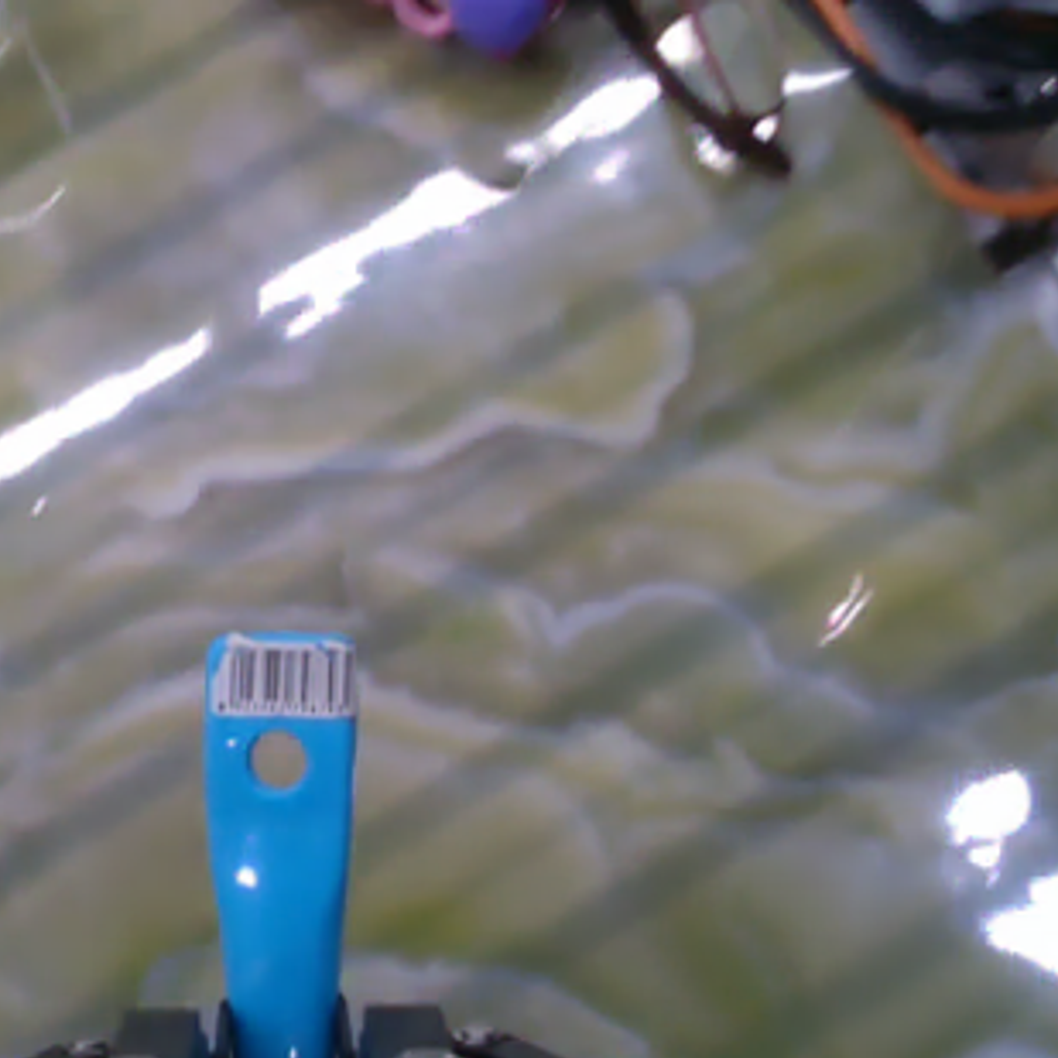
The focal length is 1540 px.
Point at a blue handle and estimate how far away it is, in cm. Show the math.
Pixel: (282, 672)
Endpoints: (210, 857), (347, 857)
Apparent size = 347 - 210 = 137 px
Actual size: about 1.4 cm
Depth = focal length * actual size / apparent size = 1540 * 1.4 / 137 = 15.7 cm
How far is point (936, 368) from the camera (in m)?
0.366
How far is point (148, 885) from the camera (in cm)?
35.2
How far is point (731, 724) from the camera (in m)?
0.349
